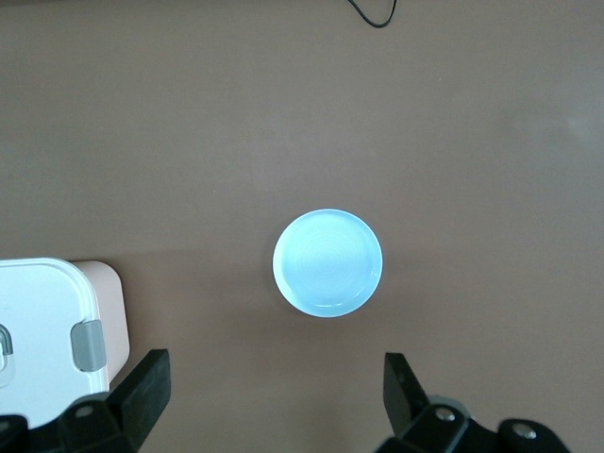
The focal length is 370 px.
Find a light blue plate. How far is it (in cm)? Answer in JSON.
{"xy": [327, 252], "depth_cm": 62.2}
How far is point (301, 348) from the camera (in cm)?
63.8
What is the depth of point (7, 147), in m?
0.59
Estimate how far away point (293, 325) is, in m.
0.64
